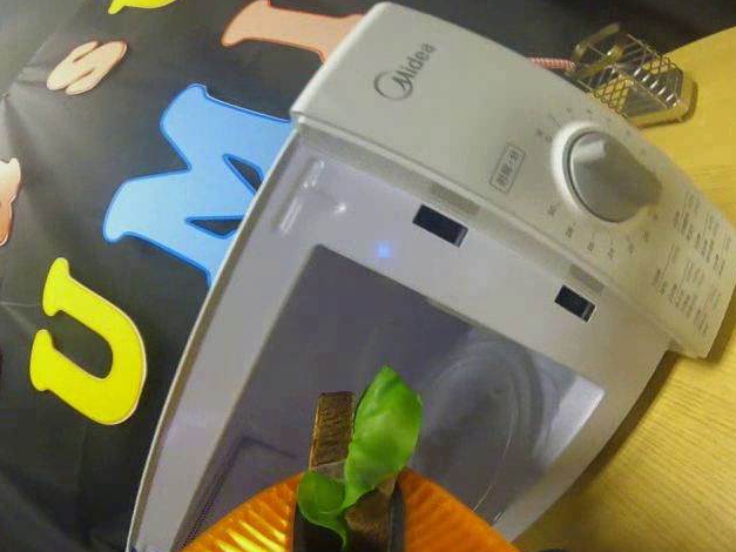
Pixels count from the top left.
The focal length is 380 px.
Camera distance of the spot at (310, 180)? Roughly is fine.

14cm

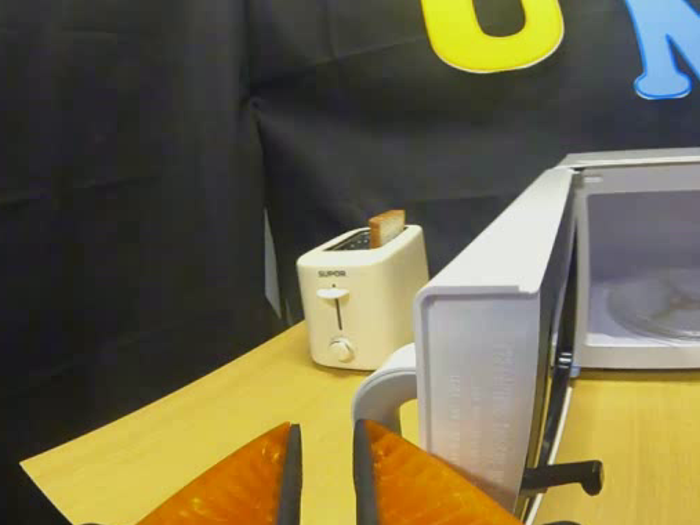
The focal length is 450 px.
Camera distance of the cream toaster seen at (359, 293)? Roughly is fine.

52cm

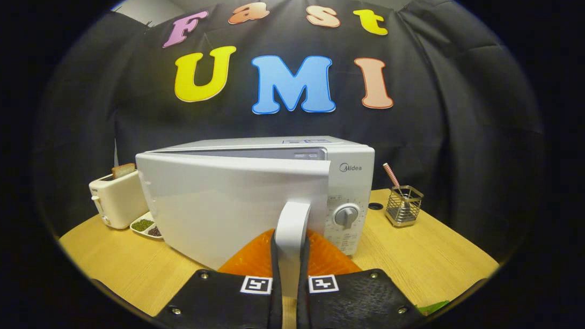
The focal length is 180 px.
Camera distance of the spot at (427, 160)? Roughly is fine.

64cm

